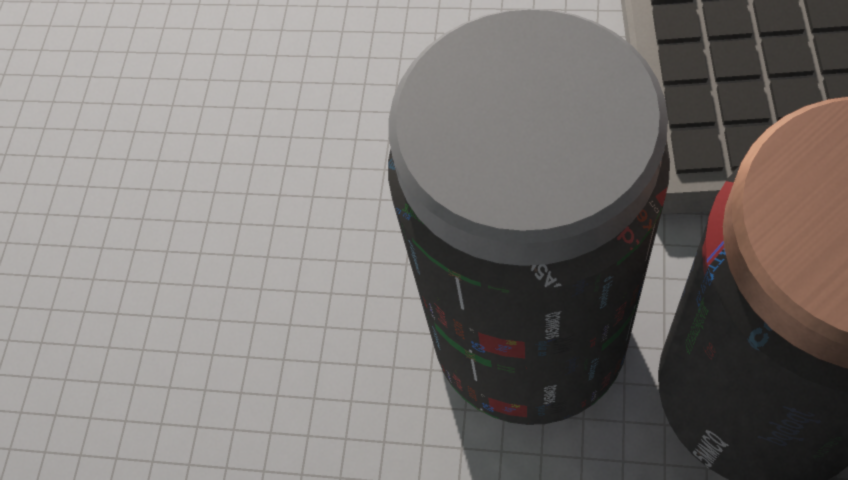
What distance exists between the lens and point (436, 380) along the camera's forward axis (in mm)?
329

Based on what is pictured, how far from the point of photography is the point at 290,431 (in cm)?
32.6

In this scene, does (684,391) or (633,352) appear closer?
(684,391)

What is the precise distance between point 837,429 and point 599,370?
0.070 metres

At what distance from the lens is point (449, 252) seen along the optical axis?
21.5cm

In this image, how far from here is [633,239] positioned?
213mm

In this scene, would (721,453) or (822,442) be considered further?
(721,453)

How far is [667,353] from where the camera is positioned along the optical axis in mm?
292

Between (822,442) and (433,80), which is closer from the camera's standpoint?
(433,80)

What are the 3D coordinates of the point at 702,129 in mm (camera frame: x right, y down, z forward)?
(100, -40, 342)

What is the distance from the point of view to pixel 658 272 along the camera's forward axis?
1.107ft

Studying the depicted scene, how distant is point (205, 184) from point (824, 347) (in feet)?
0.813

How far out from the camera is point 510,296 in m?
0.216

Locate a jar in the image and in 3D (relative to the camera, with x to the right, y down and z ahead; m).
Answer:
(529, 205), at (0.022, -0.007, 0.198)

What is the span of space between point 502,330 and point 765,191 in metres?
0.070

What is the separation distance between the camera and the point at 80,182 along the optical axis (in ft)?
1.249

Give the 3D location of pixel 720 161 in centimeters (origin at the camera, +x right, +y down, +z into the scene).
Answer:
(10.4, -2.8, 33.5)

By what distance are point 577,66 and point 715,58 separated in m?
0.163
